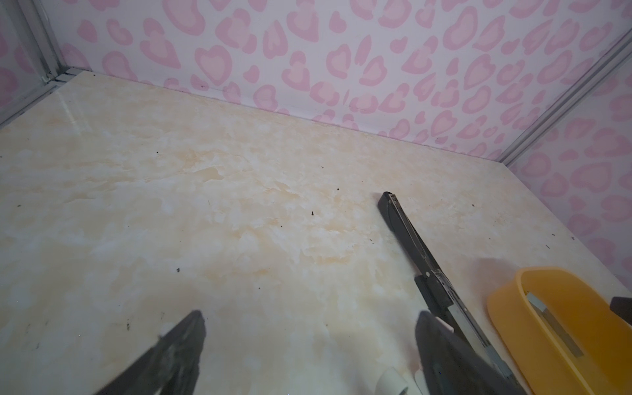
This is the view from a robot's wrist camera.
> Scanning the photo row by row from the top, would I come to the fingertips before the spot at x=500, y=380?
Yes.
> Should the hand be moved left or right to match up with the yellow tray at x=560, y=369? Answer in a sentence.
Horizontally, the yellow tray at x=560, y=369 is offset from the gripper to the right.
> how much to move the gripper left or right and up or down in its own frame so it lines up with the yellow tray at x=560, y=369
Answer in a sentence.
Aligning the claw with the yellow tray at x=560, y=369 in the gripper's own frame takes 0.274 metres to the right and 0.173 metres down.
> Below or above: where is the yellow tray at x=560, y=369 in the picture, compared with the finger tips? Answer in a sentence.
In the picture, the yellow tray at x=560, y=369 is below the finger tips.
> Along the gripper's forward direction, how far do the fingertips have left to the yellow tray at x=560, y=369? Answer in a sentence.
To be level with the yellow tray at x=560, y=369, the gripper must still advance 0.070 metres.
